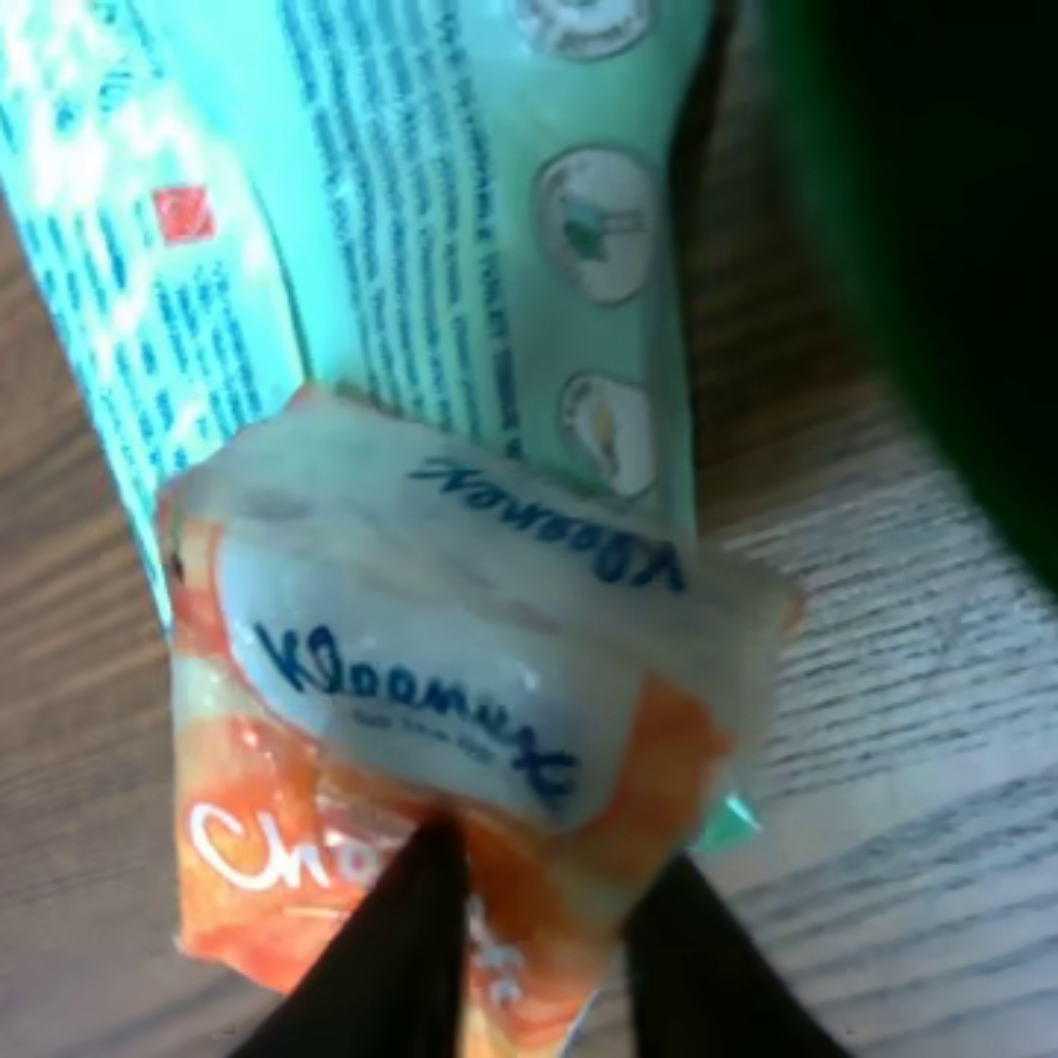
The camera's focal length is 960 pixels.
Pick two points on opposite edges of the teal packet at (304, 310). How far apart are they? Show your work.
Physical size ~ 6.3 cm
Opposite edges: (51, 310), (677, 310)
Size in pixels = 677 - 51 = 626 px
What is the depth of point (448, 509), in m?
0.089
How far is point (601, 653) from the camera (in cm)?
8.3
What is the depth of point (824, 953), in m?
0.140
